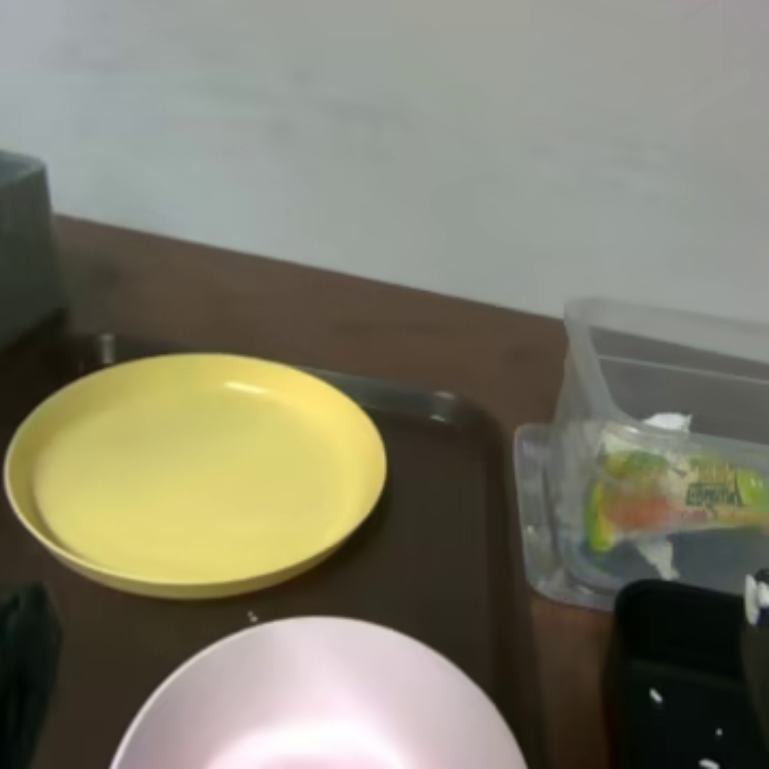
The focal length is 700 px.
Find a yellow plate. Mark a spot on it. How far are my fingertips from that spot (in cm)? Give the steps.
Where the fingertips would meet: pixel (385, 636), depth ≈ 9.5 cm
Yellow plate: pixel (195, 471), depth ≈ 36.2 cm
Forward = object depth − fingertip depth = 36.2 − 9.5 = 26.7 cm
Right of the fingertips ≈ -10.0 cm
Down from the fingertips ≈ 1.2 cm
Straight-line distance = √(forward² + right² + down²) = √(26.7² + (-10.0)² + 1.2²) = 28.5 cm
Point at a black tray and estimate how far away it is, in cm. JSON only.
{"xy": [419, 575], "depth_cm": 32.5}
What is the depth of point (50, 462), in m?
0.35
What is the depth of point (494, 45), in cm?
52.0
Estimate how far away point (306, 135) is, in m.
0.58
